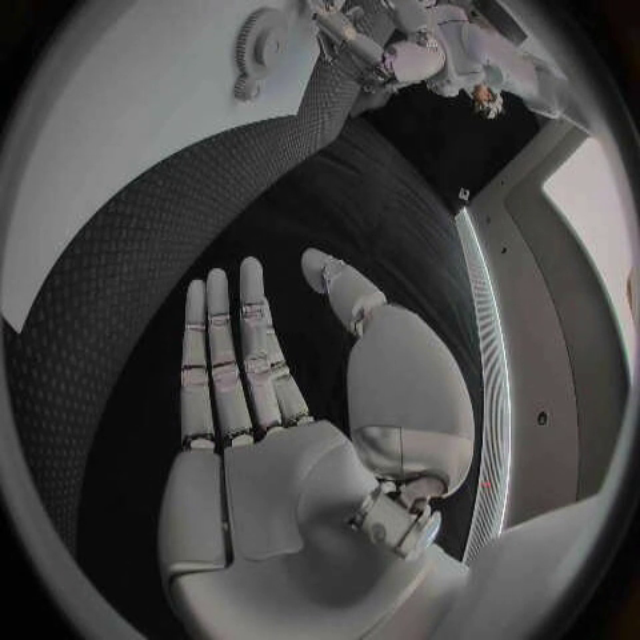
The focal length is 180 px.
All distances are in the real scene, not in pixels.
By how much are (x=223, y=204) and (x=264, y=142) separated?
9.8cm

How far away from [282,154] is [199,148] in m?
0.216

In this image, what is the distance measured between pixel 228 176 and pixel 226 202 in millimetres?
35

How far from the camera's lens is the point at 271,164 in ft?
0.900

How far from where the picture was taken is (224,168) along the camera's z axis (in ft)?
0.563

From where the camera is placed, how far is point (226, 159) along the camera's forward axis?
0.163 m

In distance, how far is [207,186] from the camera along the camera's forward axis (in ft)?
0.529

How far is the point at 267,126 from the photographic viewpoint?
189 millimetres

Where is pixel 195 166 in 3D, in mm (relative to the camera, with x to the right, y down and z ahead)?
(-117, -120, 127)

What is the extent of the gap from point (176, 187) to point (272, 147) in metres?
0.186

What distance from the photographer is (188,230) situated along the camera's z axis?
17.2cm

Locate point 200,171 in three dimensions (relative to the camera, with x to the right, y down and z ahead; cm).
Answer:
(-11.8, -12.2, 13.8)

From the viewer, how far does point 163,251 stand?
0.146 metres

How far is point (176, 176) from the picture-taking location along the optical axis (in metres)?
0.113

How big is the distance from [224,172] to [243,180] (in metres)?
0.055

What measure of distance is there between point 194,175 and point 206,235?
9.1 cm

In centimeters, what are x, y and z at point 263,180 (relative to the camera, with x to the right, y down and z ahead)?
(-9.6, -20.6, 28.7)

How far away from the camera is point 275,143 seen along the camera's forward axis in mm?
239
